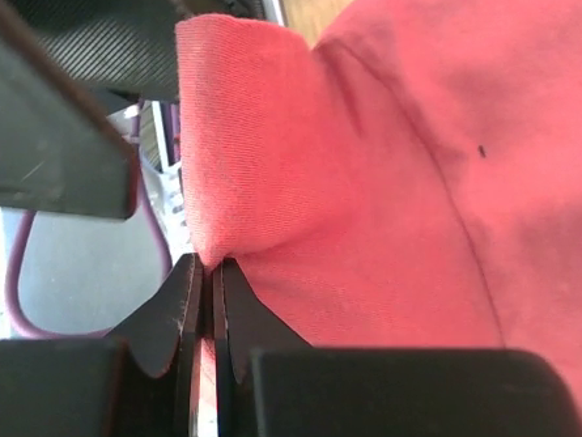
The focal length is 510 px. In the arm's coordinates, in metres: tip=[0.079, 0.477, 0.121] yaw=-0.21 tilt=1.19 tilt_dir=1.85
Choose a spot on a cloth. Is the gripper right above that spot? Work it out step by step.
Cloth: at (415, 179)
Where the gripper would land: (398, 262)
Error right in the picture ≈ 0.014 m
Error up in the picture ≈ 0.033 m
Picture right, in the arm's axes = (cos(yaw), sin(yaw)) = (cos(-0.21), sin(-0.21)) = (0.978, -0.208)
Picture up, in the arm's axes = (-sin(yaw), cos(yaw)) = (0.208, 0.978)
Move = error right · picture right + error up · picture up = 0.014 · (0.978, -0.208) + 0.033 · (0.208, 0.978) = (0.021, 0.029) m
Goal = tip + move = (0.079, 0.477) + (0.021, 0.029) = (0.100, 0.506) m
Distance to move = √(0.021² + 0.029²) = 0.036 m
Lined up (within 0.02 m)? 0.036 ≥ 0.02, so no
